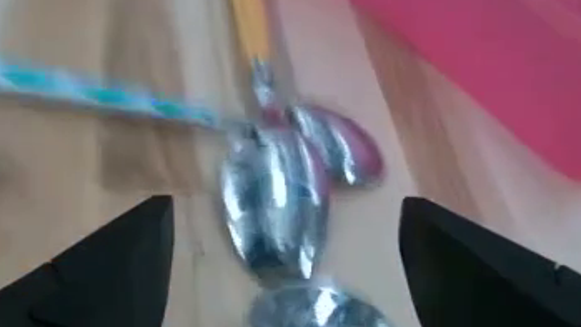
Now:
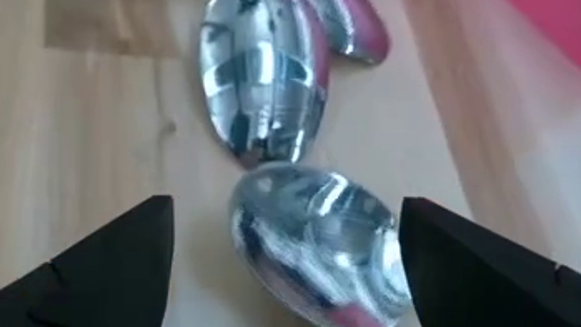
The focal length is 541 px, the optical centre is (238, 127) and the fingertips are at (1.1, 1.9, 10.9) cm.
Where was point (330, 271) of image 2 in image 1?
out of view
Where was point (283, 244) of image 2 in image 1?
out of view
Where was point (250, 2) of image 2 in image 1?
[263, 145]
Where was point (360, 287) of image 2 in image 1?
out of view
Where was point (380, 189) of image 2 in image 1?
[379, 295]
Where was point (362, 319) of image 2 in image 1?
out of view
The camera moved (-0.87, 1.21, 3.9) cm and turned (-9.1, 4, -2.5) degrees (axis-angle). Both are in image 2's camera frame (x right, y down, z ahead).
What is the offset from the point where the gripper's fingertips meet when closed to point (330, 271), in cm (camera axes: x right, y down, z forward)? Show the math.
Match in image 1: out of view, so can't triangulate
Depth ≈ 12.7 cm
Right of the camera = (x - centre x) × depth / focal length = (330 - 238) × 12.7 / 541 = 2.2 cm
Down from the camera = (y - centre y) × depth / focal length = (271 - 127) × 12.7 / 541 = 3.4 cm
From the fingertips = (right, down, depth) - fingertips = (2.2, 3.4, 12.7) - (1.1, 1.9, 10.9) = (1.1, 1.5, 1.8) cm
Would closing now pinch that exact spot? no
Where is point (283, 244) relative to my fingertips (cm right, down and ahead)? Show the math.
Match in image 1: out of view, so can't triangulate
Depth ≈ 12.4 cm
Right of the camera = (x - centre x) × depth / focal length = (283 - 238) × 12.4 / 541 = 1.0 cm
Down from the camera = (y - centre y) × depth / focal length = (244 - 127) × 12.4 / 541 = 2.7 cm
From the fingertips = (right, down, depth) - fingertips = (1.0, 2.7, 12.4) - (1.1, 1.9, 10.9) = (-0.1, 0.8, 1.5) cm
Would closing now pinch that exact spot? maybe
